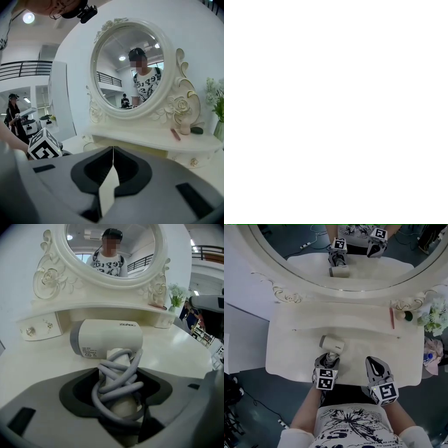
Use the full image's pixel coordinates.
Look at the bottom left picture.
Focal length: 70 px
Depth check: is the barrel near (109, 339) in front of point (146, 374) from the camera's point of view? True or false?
False
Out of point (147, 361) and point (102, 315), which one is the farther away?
Point (102, 315)
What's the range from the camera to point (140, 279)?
Approximately 226 mm
